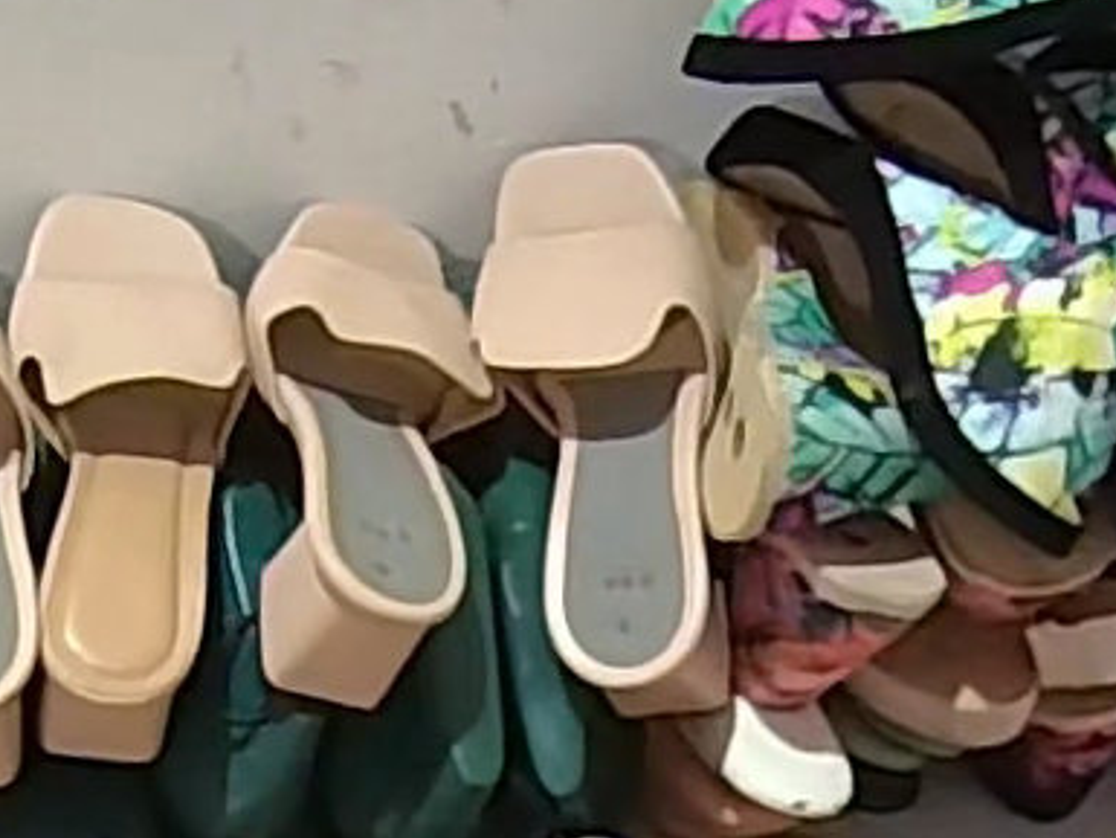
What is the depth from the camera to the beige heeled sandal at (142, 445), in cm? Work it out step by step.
Opposite edges: (124, 198), (124, 764)
Physical span parallel to the image plane ≈ 21.1 cm
Apparent span = 764 - 198 = 566 px
Focal length ≈ 1700 px
Distance from the camera = focal length × physical span / apparent span = 1700 × 21.1 / 566 = 63.4 cm
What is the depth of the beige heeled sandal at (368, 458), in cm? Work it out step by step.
Opposite edges: (352, 205), (375, 708)
Physical span parallel to the image plane ≈ 19.2 cm
Apparent span = √((375 - 352)² + (708 - 205)²) = 504 px
Distance from the camera = focal length × physical span / apparent span = 1700 × 19.2 / 504 = 64.8 cm
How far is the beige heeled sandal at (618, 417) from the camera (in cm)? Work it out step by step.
Opposite edges: (615, 144), (615, 701)
Physical span parallel to the image plane ≈ 21.4 cm
Apparent span = 701 - 144 = 557 px
Distance from the camera = focal length × physical span / apparent span = 1700 × 21.4 / 557 = 65.3 cm
